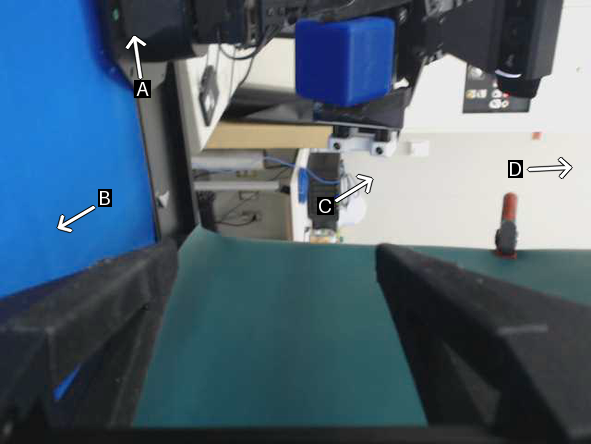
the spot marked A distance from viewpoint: 0.69 metres.
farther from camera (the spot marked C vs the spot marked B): The spot marked C.
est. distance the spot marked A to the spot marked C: 2.53 metres.
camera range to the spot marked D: 2.97 metres.
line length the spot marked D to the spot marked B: 2.88 metres.
